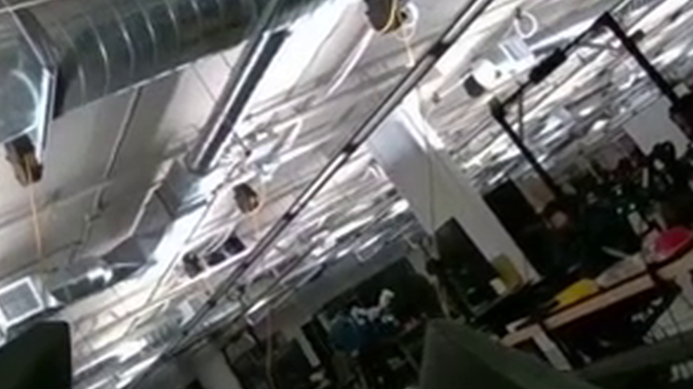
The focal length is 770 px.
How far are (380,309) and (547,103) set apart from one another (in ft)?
6.50

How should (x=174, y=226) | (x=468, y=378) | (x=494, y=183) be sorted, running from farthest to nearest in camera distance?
1. (x=174, y=226)
2. (x=494, y=183)
3. (x=468, y=378)

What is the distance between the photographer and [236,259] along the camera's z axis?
18.771ft

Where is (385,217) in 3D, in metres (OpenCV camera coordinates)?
(0.255, 0.168, 5.855)

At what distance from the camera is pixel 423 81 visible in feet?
17.65

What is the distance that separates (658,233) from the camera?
380.1 centimetres

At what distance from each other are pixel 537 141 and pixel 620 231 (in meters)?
1.11

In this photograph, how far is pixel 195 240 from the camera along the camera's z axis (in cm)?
564.8

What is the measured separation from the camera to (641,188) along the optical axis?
153.95 inches

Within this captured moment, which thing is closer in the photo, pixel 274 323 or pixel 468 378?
pixel 468 378

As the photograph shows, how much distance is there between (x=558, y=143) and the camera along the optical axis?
15.827ft

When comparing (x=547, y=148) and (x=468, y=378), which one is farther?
(x=547, y=148)

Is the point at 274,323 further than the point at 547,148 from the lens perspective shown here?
Yes

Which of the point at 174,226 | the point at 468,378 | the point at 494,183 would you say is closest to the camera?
the point at 468,378

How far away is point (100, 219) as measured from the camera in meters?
5.16

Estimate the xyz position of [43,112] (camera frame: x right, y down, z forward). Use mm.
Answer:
(-1223, -338, 2972)

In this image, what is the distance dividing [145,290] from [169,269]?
0.779 feet

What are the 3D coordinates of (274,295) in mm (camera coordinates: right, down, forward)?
(-561, 761, 5829)

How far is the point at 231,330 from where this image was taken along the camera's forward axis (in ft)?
19.11

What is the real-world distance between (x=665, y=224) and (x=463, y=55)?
6.565ft

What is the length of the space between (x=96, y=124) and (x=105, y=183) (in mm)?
753

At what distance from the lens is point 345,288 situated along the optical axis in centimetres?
593.7

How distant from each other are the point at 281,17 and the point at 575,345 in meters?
2.06
